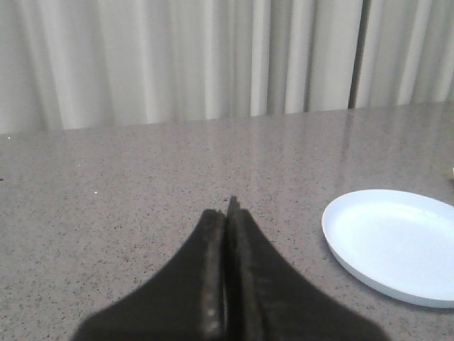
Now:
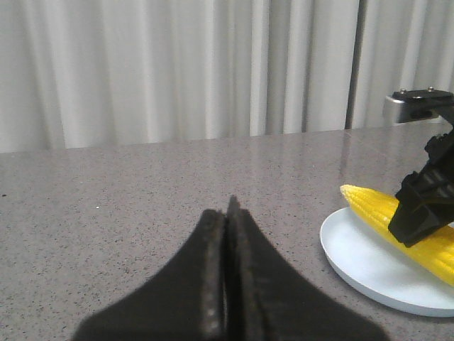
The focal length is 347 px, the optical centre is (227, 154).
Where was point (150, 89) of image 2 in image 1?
[147, 69]
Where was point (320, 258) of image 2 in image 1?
[321, 246]
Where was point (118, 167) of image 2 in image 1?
[116, 149]
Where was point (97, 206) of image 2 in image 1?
[95, 191]
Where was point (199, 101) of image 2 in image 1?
[199, 81]
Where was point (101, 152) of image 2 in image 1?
[98, 133]
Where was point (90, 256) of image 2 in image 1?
[89, 243]
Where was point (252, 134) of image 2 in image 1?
[252, 114]
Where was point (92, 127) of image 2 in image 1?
[89, 108]
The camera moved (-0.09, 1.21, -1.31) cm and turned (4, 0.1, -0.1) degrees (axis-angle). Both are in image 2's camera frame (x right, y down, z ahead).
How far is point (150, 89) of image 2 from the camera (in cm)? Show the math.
Same point in image 1: (147, 69)
Lens distortion: small
Corrected for the turn = (147, 69) rotated by (-4, -0.1, 0.1) degrees = (148, 94)
Shift in y = 94 - 89 = 5 px, too small to triangulate
Estimated depth ≈ 74.1 cm
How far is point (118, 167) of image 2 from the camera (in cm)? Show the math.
Same point in image 1: (116, 149)
Lens distortion: small
Corrected for the turn = (116, 149) rotated by (-4, -0.1, 0.1) degrees = (115, 173)
Shift in y = 173 - 167 = 6 px, too small to triangulate
Estimated depth ≈ 66.5 cm
